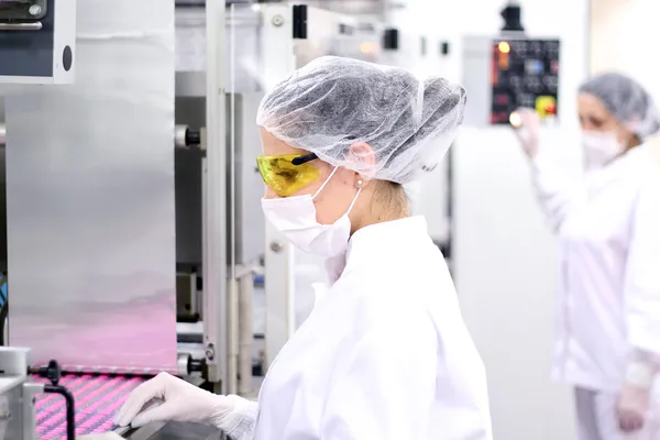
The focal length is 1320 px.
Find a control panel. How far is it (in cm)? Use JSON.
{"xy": [524, 77], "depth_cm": 329.5}
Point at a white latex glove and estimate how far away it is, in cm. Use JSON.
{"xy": [177, 405], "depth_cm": 180.9}
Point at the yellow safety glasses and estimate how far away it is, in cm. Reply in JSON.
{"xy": [287, 172], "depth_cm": 174.2}
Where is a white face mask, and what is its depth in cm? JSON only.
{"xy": [308, 224], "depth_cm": 174.2}
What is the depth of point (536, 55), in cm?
329.0
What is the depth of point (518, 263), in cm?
344.8
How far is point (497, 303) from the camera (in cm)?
346.2
